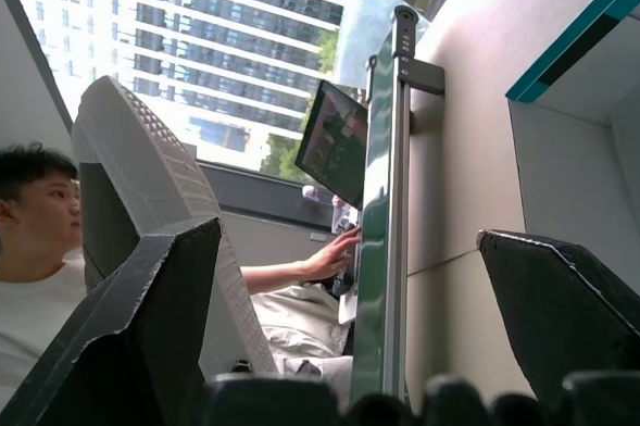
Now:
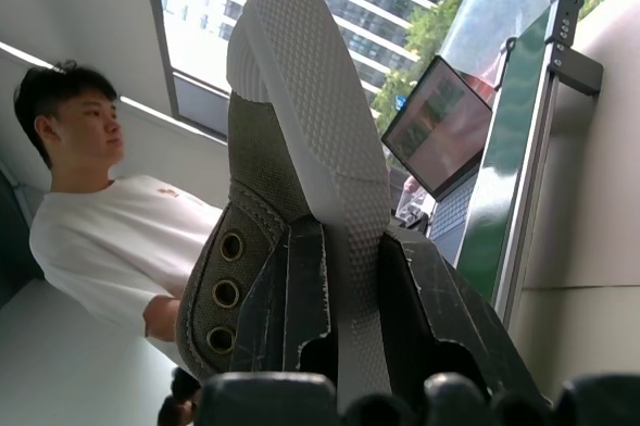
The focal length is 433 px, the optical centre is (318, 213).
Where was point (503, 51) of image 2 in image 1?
[368, 68]
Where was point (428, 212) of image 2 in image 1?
[354, 222]
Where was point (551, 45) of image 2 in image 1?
[397, 58]
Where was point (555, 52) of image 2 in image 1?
[401, 64]
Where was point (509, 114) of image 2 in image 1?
[378, 122]
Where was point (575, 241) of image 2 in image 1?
[444, 221]
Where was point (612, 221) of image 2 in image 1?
[464, 198]
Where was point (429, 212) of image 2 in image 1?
[355, 222]
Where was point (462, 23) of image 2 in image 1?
[345, 45]
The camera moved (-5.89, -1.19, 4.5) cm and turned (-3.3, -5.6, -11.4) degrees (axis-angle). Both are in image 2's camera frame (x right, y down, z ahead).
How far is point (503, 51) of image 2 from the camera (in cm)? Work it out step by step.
Same point in image 1: (368, 68)
Lens distortion: small
Corrected for the turn = (368, 68) rotated by (3.3, 5.6, 11.4) degrees = (444, 54)
Disparity in x = 444 − 503 = -59 px
Pixels from centre = 444 − 318 = 126 px
Depth = (focal length × move right − pixels from centre × move ahead) ÷ disparity = (433 × (-5.89) − 126 × 4.5) ÷ (-59) = (-2550.37 − 567) ÷ (-59) = -3117.37 ÷ (-59) = 52.8 cm
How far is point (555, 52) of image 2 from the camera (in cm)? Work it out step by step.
Same point in image 1: (401, 64)
Lens distortion: small
Corrected for the turn = (401, 64) rotated by (3.3, 5.6, 11.4) degrees = (480, 56)
Disparity in x = 480 − 555 = -75 px
Pixels from centre = 480 − 318 = 162 px
Depth = (focal length × move right − pixels from centre × move ahead) ÷ disparity = (433 × (-5.89) − 162 × 4.5) ÷ (-75) = (-2550.37 − 729) ÷ (-75) = -3279.37 ÷ (-75) = 43.7 cm
